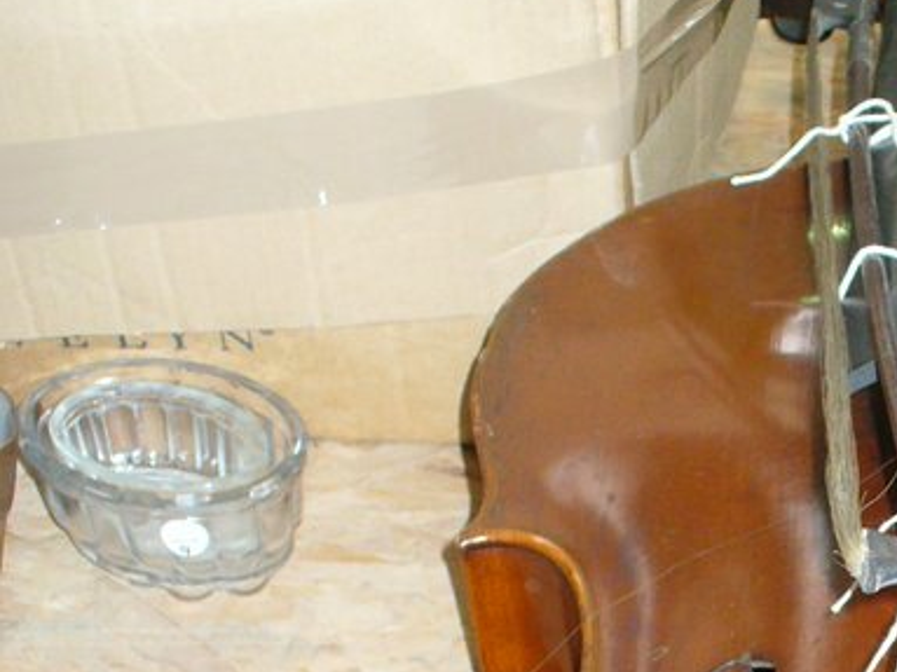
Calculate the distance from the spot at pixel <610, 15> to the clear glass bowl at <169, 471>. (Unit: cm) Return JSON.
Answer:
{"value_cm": 27.7}
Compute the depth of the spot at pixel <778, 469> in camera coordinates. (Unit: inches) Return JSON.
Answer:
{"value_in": 45.9}
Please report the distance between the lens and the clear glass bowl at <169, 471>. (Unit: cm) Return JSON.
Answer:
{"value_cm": 139.7}
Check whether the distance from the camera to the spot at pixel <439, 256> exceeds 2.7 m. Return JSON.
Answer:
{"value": false}
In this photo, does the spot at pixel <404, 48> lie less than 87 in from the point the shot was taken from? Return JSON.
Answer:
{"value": true}
